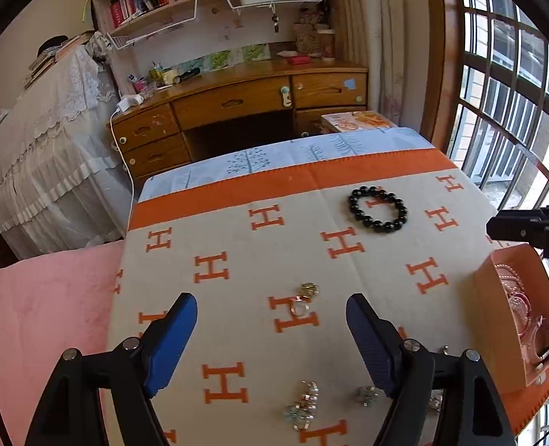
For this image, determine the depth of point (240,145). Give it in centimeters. 108 cm, roughly.
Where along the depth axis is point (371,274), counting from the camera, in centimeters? About 26 cm from the camera.
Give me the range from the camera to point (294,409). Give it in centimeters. Looks like 17 cm.
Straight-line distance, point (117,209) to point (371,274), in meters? Looks like 1.21 m.
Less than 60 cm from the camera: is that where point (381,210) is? yes
